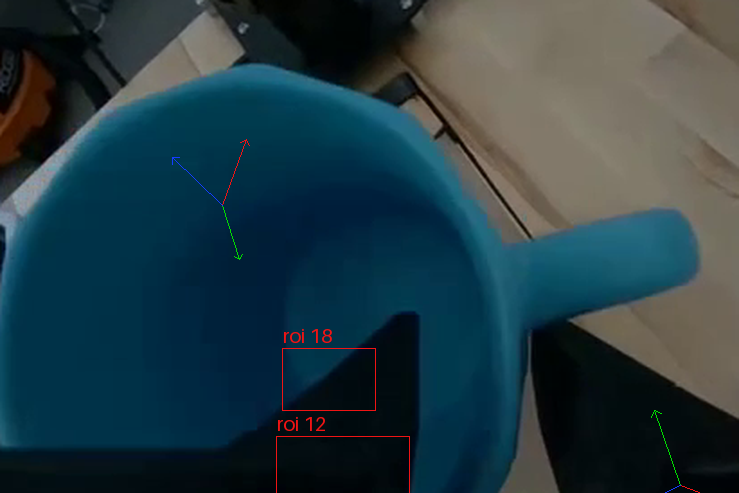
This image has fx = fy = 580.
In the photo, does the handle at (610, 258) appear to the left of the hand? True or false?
False.

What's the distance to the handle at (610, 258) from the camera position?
Approximately 0.097 m.

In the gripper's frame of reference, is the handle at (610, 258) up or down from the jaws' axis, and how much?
Just 0.020 m up.

